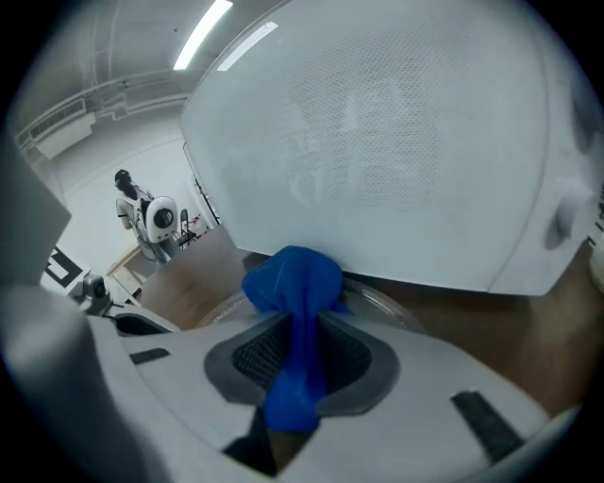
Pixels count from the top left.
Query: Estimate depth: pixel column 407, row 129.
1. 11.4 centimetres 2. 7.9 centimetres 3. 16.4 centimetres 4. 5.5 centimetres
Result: 4. 5.5 centimetres
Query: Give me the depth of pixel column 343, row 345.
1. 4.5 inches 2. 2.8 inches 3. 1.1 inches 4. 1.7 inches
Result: 2. 2.8 inches
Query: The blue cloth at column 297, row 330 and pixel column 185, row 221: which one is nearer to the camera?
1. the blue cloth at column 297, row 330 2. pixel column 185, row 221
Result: 1. the blue cloth at column 297, row 330
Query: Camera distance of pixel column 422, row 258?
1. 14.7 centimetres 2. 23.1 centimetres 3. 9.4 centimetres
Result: 3. 9.4 centimetres
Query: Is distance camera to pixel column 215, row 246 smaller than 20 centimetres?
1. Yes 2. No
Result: 2. No
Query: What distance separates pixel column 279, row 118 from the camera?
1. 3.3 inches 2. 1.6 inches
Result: 1. 3.3 inches
